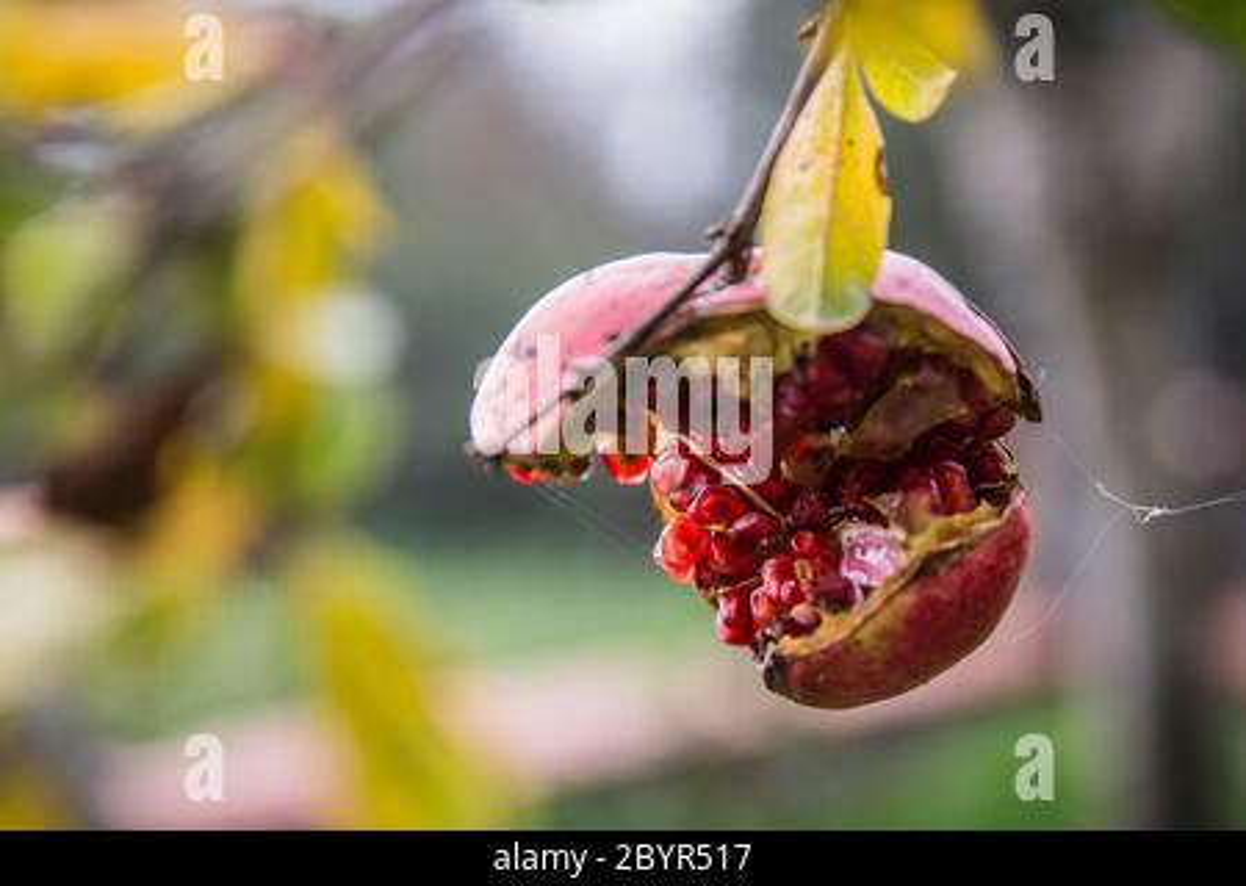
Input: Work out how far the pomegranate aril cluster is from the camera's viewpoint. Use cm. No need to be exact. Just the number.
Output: 43
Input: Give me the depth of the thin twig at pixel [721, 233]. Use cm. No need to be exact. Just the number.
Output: 39
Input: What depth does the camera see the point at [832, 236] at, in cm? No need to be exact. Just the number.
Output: 38
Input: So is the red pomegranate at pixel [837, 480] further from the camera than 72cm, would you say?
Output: no
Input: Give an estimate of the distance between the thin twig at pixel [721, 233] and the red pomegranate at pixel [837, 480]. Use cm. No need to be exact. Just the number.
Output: 5
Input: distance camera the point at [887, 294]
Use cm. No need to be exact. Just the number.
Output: 39
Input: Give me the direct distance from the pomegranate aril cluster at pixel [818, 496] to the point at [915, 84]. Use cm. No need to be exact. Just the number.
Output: 6
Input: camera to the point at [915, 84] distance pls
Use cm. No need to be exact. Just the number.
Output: 41
